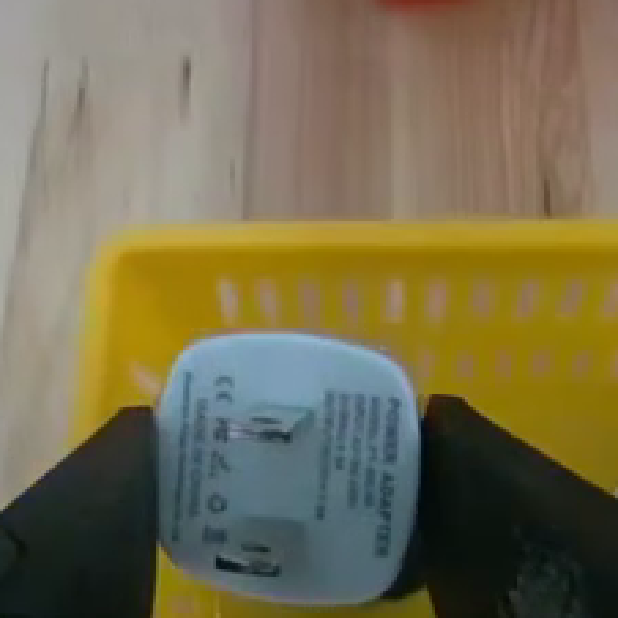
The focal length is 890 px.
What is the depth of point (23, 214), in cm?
21.3
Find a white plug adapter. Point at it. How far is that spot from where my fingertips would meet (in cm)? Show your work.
Where the fingertips would meet: pixel (293, 436), depth ≈ 11.0 cm
White plug adapter: pixel (288, 408), depth ≈ 9.7 cm
Ahead = object depth - fingertip depth = 9.7 - 11.0 = -1.3 cm
Right of the fingertips ≈ -0.2 cm
Down from the fingertips ≈ -0.5 cm
Straight-line distance = √(ahead² + right² + down²) = √((-1.3)² + (-0.2)² + (-0.5)²) = 1.4 cm
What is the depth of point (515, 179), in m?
0.197
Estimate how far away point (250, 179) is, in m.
0.207
